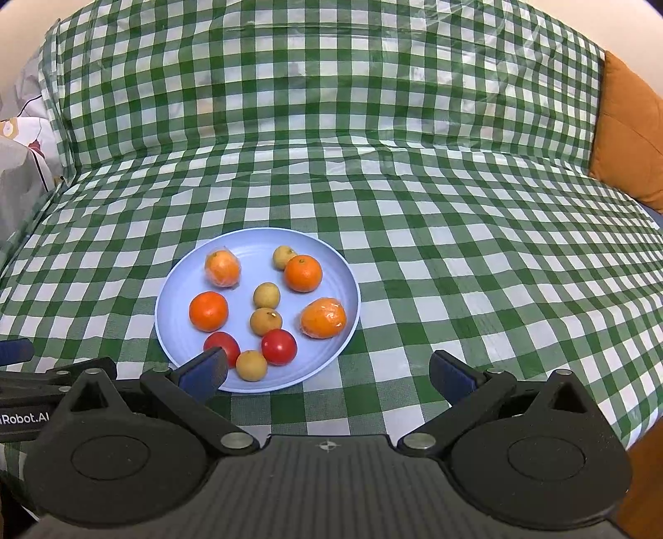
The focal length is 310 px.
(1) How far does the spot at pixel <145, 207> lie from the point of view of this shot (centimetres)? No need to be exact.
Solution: around 42 centimetres
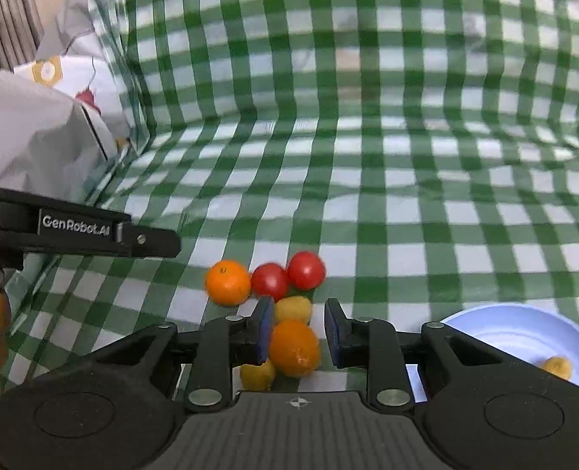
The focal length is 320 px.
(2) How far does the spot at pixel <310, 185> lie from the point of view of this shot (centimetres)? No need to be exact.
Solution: around 35 centimetres
